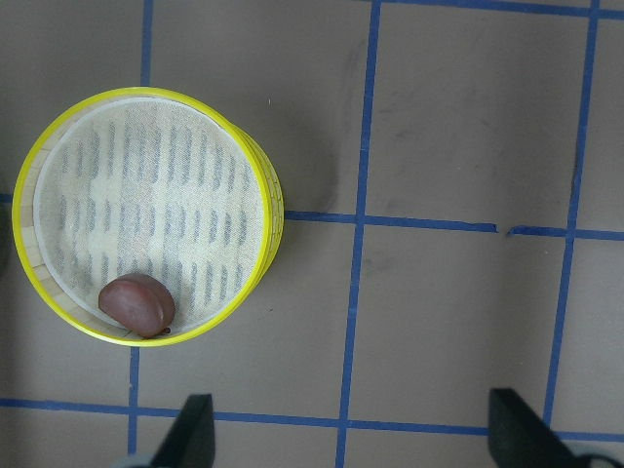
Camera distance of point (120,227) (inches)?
16.3 inches
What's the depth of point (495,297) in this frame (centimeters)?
51.0 centimeters
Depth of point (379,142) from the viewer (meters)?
0.492 meters
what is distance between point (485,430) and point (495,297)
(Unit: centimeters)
15.8 centimeters
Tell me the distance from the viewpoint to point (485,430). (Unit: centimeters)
52.5 centimeters
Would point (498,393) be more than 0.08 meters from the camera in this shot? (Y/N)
Y
